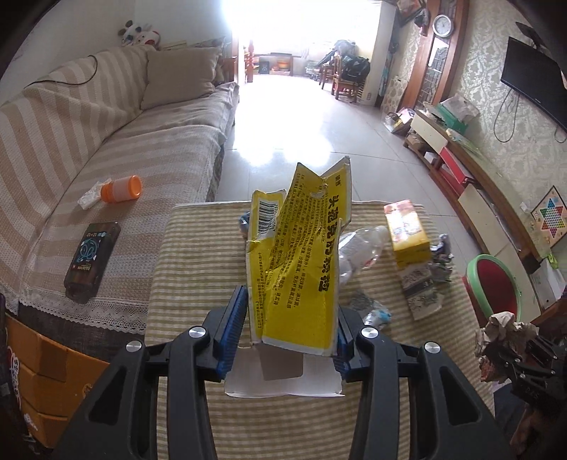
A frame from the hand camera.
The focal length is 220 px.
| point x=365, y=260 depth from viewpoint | 27 centimeters. |
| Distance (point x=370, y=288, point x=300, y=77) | 444 centimeters. |
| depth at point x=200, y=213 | 36 centimeters. |
